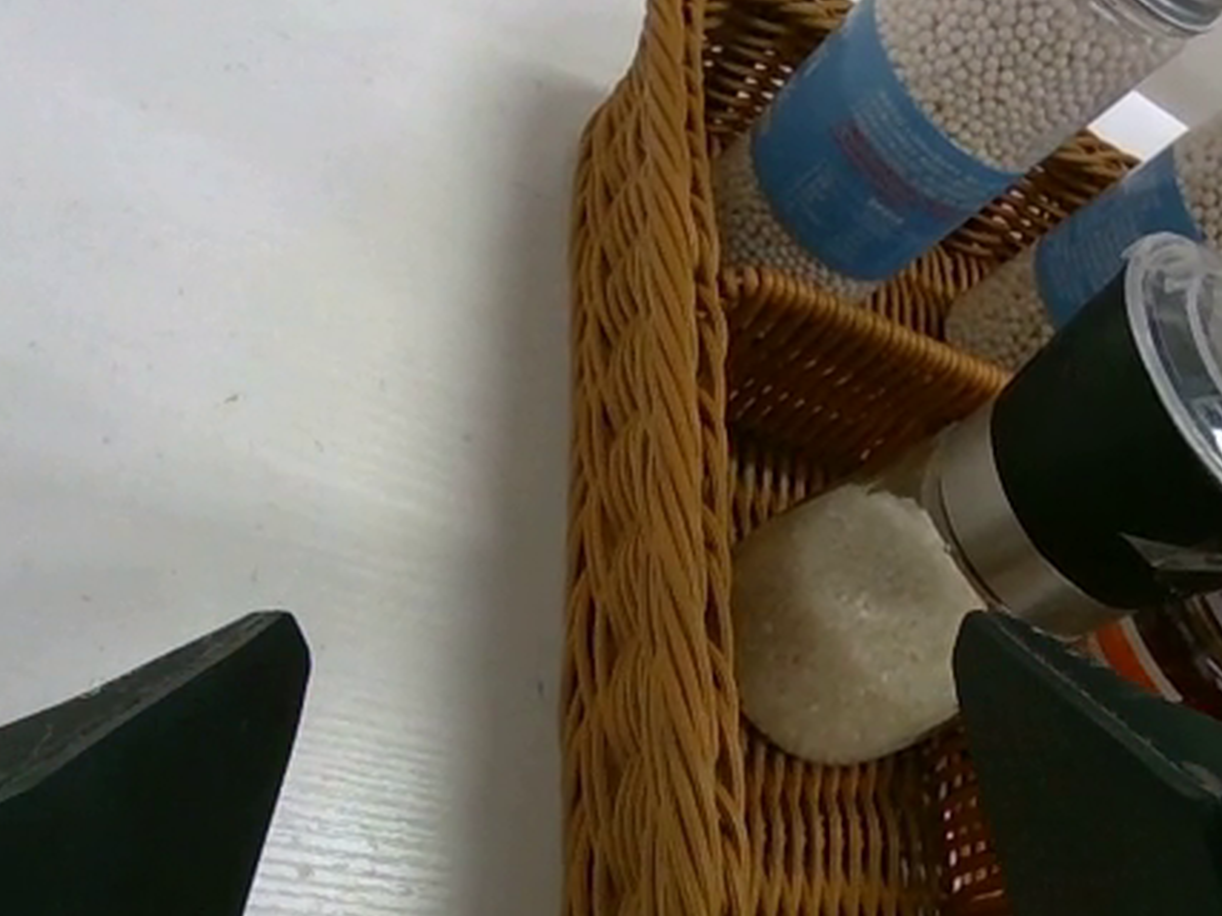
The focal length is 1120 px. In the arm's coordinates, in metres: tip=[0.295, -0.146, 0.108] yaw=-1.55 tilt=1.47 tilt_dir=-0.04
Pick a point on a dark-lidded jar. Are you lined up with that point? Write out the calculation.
Dark-lidded jar: pixel (1143, 456)
Where the gripper would land if lowered vertically: (375, 822)
Error right in the image ~ 0.071 m
Error up in the image ~ 0.035 m
Image right, in the arm's axes = (cos(yaw), sin(yaw)) = (cos(-1.55), sin(-1.55)) = (0.021, -1.000)
Image up, in the arm's axes = (-sin(yaw), cos(yaw)) = (1.000, 0.021)
Move = error right * image right + error up * image up = 0.071 * (0.021, -1.000) + 0.035 * (1.000, 0.021) = (0.036, -0.070) m
New position = tip + move = (0.295, -0.146) + (0.036, -0.070) = (0.331, -0.216) m
Length of the move = sqrt(0.036**2 + (-0.070)**2) = 0.079 m
Lined up (within 0.02 m)? 0.079 >= 0.02, so no
